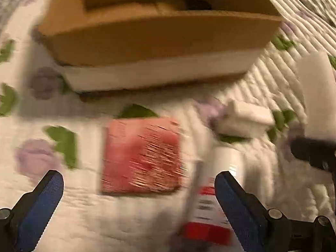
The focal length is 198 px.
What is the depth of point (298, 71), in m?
0.11
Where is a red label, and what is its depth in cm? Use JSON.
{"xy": [214, 213], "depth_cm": 12.5}
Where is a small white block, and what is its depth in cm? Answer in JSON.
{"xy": [246, 118], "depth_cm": 16.7}
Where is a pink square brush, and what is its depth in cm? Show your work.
Location: (142, 155)
Edge pixels: (102, 156), (181, 155)
Size in pixels = sqrt((181 - 102)^2 + (156 - 155)^2) = 79 px
Actual size ≈ 6.7 cm
Distance from the camera = focal length * actual size / size in pixels = 198 * 6.7 / 79 = 16.8 cm
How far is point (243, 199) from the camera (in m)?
0.08
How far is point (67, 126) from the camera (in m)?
0.19
